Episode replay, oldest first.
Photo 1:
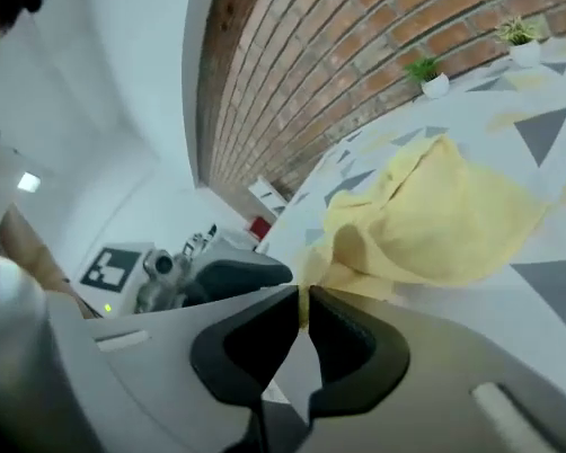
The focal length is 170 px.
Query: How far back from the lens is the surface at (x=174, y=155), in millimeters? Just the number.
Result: 1584
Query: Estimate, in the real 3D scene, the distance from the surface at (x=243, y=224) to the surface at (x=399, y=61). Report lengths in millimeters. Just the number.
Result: 2498
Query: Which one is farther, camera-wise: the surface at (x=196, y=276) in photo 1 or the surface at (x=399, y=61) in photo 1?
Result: surface at (x=399, y=61) in photo 1
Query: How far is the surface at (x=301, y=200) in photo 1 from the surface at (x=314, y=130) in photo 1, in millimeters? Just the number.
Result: 317
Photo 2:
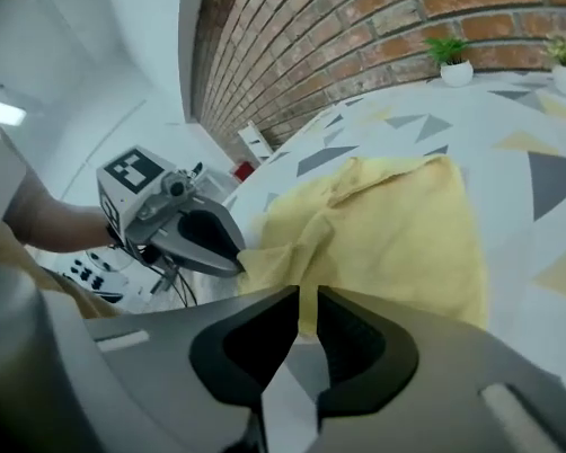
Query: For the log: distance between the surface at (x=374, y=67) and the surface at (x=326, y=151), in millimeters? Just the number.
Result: 292
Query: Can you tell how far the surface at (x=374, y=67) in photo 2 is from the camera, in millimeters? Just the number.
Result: 271
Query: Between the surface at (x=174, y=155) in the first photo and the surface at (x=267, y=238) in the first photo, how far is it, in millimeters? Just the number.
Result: 1760
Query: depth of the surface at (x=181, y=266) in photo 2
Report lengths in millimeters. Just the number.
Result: 182
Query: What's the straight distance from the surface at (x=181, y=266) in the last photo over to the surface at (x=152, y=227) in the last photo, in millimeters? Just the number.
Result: 52
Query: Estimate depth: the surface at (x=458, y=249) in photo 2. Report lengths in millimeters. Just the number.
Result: 76
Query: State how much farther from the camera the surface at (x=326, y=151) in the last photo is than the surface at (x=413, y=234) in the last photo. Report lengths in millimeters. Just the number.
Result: 170
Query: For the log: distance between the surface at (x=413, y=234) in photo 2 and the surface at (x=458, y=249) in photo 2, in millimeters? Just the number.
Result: 35
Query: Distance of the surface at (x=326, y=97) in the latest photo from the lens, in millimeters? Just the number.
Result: 459
